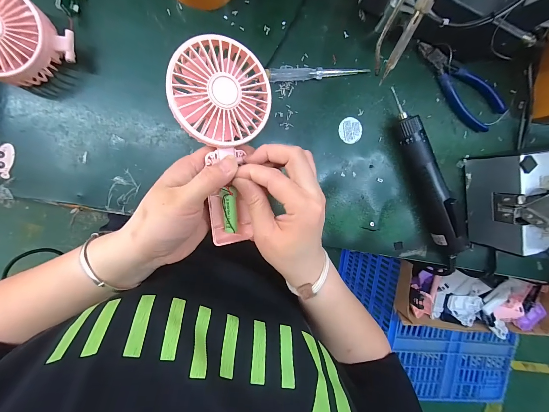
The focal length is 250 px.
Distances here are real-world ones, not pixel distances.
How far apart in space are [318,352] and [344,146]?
0.249m

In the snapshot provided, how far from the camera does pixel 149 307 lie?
8.06 inches

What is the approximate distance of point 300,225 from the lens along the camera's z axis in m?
0.212

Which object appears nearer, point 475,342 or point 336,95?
point 336,95

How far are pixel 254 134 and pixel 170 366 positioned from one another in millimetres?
198

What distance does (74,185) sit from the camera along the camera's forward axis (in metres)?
0.298

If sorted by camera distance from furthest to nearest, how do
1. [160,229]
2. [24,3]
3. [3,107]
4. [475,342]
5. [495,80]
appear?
[475,342] > [495,80] > [3,107] > [24,3] > [160,229]

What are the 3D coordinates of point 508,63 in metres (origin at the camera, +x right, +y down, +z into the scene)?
(0.318, -0.193, 0.335)

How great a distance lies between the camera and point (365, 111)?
0.336 m

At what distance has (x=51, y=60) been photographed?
10.66 inches

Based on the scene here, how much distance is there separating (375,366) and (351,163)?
261 millimetres

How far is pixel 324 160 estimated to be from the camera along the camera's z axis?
0.333 m

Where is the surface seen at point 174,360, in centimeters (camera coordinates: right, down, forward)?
(-7.3, 11.4, 18.2)

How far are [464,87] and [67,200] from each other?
21.41 inches

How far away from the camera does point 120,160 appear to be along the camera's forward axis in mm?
305

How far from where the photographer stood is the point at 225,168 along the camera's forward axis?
21.9 centimetres

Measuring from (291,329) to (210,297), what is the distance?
83mm

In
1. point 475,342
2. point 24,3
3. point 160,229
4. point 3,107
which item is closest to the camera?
point 160,229

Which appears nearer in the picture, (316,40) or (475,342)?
(316,40)

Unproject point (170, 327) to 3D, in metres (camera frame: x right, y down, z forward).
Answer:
(-0.082, 0.096, 0.195)

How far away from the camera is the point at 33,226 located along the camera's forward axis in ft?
3.096

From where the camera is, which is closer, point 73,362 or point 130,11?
point 73,362

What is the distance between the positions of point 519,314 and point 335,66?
93.2cm
